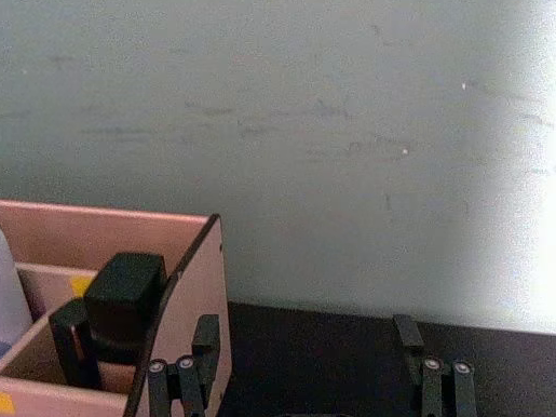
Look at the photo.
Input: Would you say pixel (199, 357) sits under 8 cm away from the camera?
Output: Nope
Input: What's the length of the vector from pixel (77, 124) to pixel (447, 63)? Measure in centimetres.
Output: I get 30.5 cm.
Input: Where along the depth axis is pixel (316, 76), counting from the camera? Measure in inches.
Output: Close to 12.4 in.
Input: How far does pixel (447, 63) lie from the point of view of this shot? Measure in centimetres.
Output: About 29.7 cm.
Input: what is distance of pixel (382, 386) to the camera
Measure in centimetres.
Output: The camera is 32.0 cm from pixel (382, 386).
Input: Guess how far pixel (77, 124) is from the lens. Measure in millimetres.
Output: 367 mm or so.
